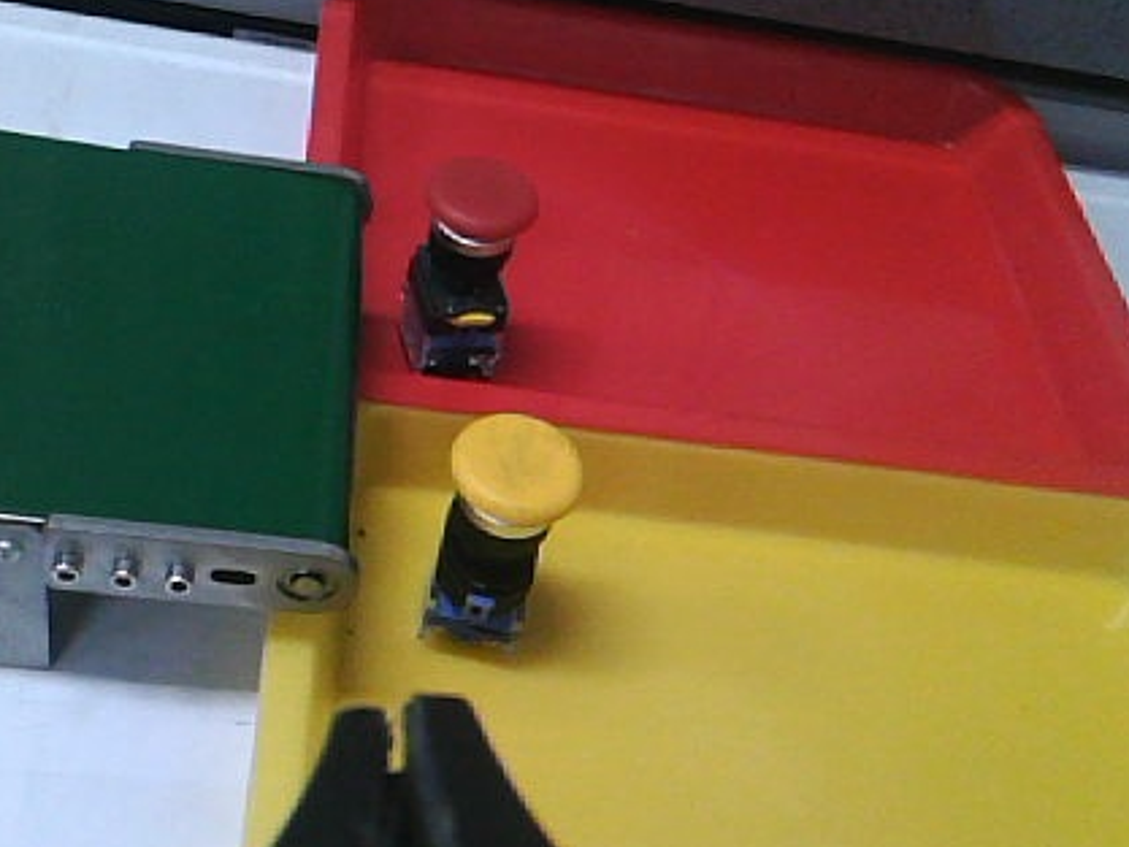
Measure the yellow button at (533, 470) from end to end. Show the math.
True size ≈ 3.5 cm
Edges: (453, 470), (580, 470)
Size in the image = 580 - 453 = 127 px
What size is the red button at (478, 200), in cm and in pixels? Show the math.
True size ≈ 3.6 cm
Edges: (429, 200), (537, 200)
Size in the image = 537 - 429 = 108 px
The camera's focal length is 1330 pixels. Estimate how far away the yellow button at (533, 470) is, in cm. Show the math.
Distance = focal length × true size / size in the image = 1330 × 3.5 / 127 = 36.7 cm
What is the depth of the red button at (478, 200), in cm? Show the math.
Distance = focal length × true size / size in the image = 1330 × 3.6 / 108 = 44.3 cm
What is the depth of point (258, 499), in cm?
35.1
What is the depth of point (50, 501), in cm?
33.9
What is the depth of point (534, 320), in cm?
51.3
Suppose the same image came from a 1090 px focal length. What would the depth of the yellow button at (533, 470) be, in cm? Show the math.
Distance = focal length × true size / size in the image = 1090 × 3.5 / 127 = 30.0 cm
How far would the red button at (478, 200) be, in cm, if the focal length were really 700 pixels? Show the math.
Distance = focal length × true size / size in the image = 700 × 3.6 / 108 = 23.3 cm
